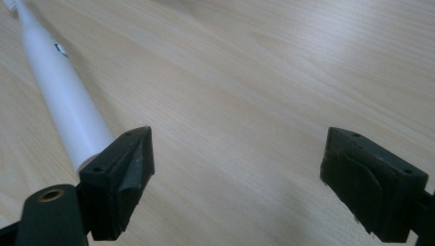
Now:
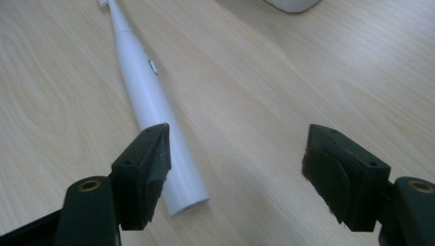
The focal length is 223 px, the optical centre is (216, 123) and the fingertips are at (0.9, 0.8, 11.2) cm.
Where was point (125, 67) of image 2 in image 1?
[32, 55]
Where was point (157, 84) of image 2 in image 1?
[68, 67]
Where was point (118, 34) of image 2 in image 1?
[24, 27]
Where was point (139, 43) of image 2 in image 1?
[45, 31]
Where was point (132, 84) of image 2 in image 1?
[40, 68]
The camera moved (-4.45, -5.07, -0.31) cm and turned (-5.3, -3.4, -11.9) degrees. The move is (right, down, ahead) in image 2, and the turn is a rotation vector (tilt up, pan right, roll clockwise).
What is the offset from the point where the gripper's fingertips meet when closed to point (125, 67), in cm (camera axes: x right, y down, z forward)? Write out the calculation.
Match in image 1: (32, 55)
Lens distortion: small
Corrected for the turn = (32, 55) rotated by (5.3, 3.4, 11.9) degrees = (66, 0)
Parallax in y = 0 - 67 = -67 px
Pixels from centre = 0 - 123 = -123 px
Depth = (focal length * move down - pixels from centre * move ahead) / parallax = (223 * (-5.07) - (-123) * (-0.31)) / (-67) = (-1130.61 - 38.13) / (-67) = -1168.74 / (-67) = 17.4 cm
Right of the camera = (x - centre x) * depth / focal length = (125 - 216) * 17.4 / 223 = -7.1 cm
Down from the camera = (y - centre y) * depth / focal length = (67 - 123) * 17.4 / 223 = -4.4 cm
From the fingertips = (right, down, depth) - fingertips = (-7.1, -4.4, 17.4) - (0.9, 0.8, 11.2) = (-8.0, -5.2, 6.2) cm
Would the fingertips close on that exact spot? no
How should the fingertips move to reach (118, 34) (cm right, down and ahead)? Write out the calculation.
Match in image 1: (24, 27)
Lens distortion: small
Corrected for the turn = (24, 27) rotated by (5.3, 3.4, 11.9) degrees = (62, -31)
Parallax in y = -31 - 34 = -65 px
Pixels from centre = -31 - 123 = -154 px
Depth = (focal length * move down - pixels from centre * move ahead) / parallax = (223 * (-5.07) - (-154) * (-0.31)) / (-65) = (-1130.61 - 47.74) / (-65) = -1178.35 / (-65) = 18.1 cm
Right of the camera ≈ -8.1 cm
Down from the camera ≈ -7.4 cm
From the fingertips = (right, down, depth) - fingertips = (-8.1, -7.4, 18.1) - (0.9, 0.8, 11.2) = (-9.0, -8.2, 6.9) cm
Would the fingertips close on that exact spot? no
